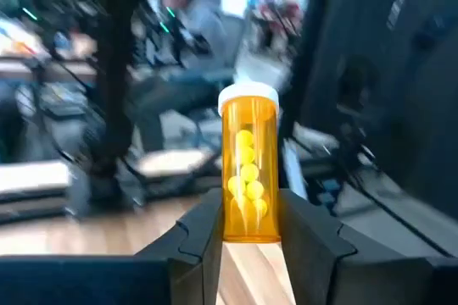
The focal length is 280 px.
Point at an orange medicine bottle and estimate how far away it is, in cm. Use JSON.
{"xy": [248, 98], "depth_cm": 10.5}
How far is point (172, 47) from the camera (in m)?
1.47
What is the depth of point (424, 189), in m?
2.14
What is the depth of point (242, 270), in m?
0.42
